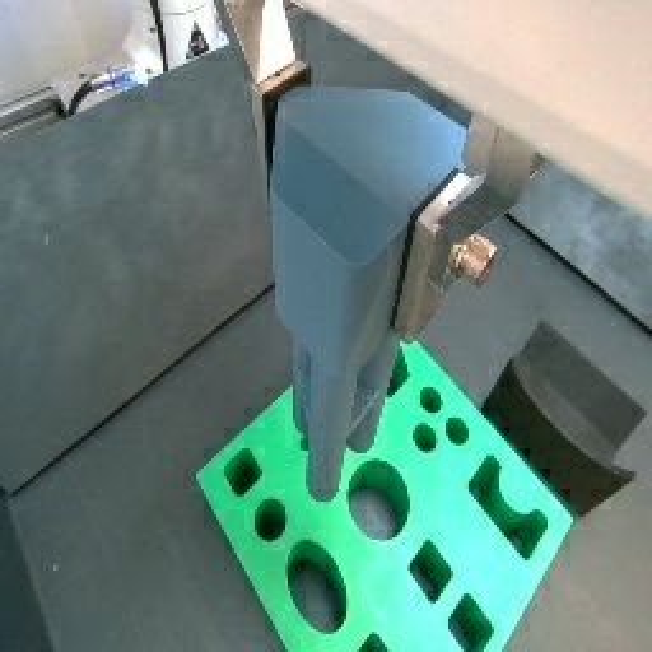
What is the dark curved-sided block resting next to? The dark block is resting next to the green board with holes.
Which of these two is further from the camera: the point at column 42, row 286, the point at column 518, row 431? The point at column 518, row 431
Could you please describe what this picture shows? The picture shows a gripper holding a blue-grey pronged object above a green board with variously shaped holes, with a dark curved-sided block on the grey surface nearby.
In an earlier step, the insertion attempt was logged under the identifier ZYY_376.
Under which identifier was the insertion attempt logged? The insertion attempt was logged under the identifier ZYY_376.
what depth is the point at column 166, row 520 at 0.36 meters
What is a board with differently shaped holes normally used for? It is normally used for inserting pieces into the holes that match their shapes.
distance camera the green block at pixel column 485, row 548 0.32 meters
